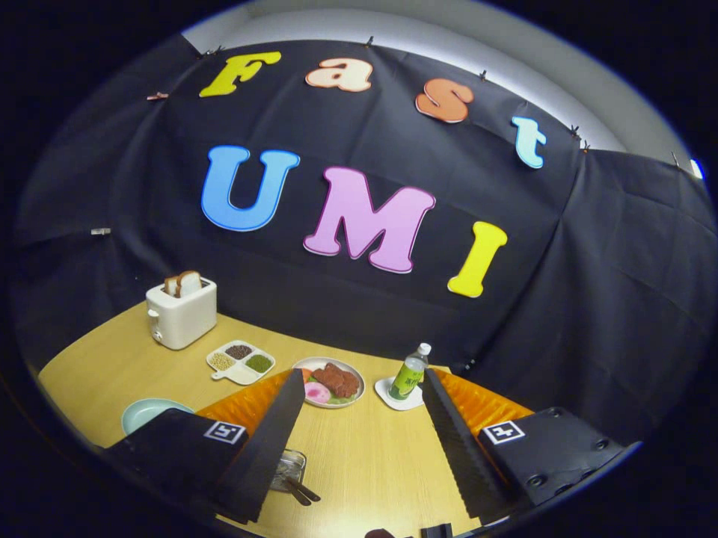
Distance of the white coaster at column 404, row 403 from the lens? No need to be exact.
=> ~54 centimetres
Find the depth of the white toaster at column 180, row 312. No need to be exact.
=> ~51 centimetres
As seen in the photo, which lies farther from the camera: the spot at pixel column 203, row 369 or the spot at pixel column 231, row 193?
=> the spot at pixel column 231, row 193
